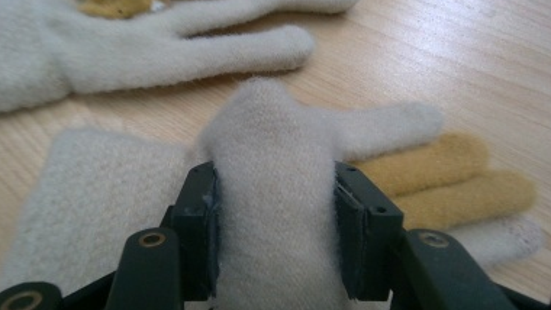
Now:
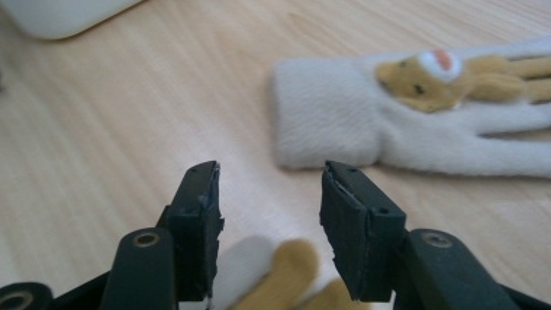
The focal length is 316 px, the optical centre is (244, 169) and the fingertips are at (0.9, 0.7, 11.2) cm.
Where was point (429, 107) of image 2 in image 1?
[119, 12]
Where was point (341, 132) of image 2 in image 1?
out of view
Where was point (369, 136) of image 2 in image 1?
[38, 60]
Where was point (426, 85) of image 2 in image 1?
out of view
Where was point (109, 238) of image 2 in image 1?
out of view
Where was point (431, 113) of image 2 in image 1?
[122, 19]
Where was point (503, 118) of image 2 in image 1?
[207, 12]
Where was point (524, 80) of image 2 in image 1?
out of view
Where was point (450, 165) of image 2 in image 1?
[140, 77]
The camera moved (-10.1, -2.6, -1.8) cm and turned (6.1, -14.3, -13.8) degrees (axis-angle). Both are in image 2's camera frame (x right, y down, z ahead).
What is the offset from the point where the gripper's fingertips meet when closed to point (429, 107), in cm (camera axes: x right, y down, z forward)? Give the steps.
Same point in image 1: (119, 12)
Lens distortion: small
Without the rotation = (119, 12) rotated by (-6.1, 14.3, 13.8) degrees = (239, 45)
Disparity in x = 239 - 429 = -190 px
Pixels from centre = 239 - 244 = -5 px
Depth = (focal length × move right - pixels from centre × move ahead) / disparity = (316 × (-10.1) - (-5) × (-1.8)) / (-190) = (-3191.6 - 9) / (-190) = -3200.6 / (-190) = 16.8 cm
Right of the camera = (x - centre x) × depth / focal length = (429 - 244) × 16.8 / 316 = 9.8 cm
Down from the camera = (y - centre y) × depth / focal length = (107 - 169) × 16.8 / 316 = -3.3 cm
From the fingertips = (right, down, depth) - fingertips = (9.8, -3.3, 16.8) - (0.9, 0.7, 11.2) = (8.9, -4.0, 5.6) cm
Is that point where the fingertips would close? no
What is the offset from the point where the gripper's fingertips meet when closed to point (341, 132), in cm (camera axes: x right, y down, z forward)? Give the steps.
Same point in image 1: out of view, so can't triangulate
Depth ≈ 16.1 cm
Right of the camera = (x - centre x) × depth / focal length = (341 - 244) × 16.1 / 316 = 4.9 cm
Down from the camera = (y - centre y) × depth / focal length = (132 - 169) × 16.1 / 316 = -1.9 cm
From the fingertips = (right, down, depth) - fingertips = (4.9, -1.9, 16.1) - (0.9, 0.7, 11.2) = (4.0, -2.6, 4.9) cm
Is that point where the fingertips would close? no
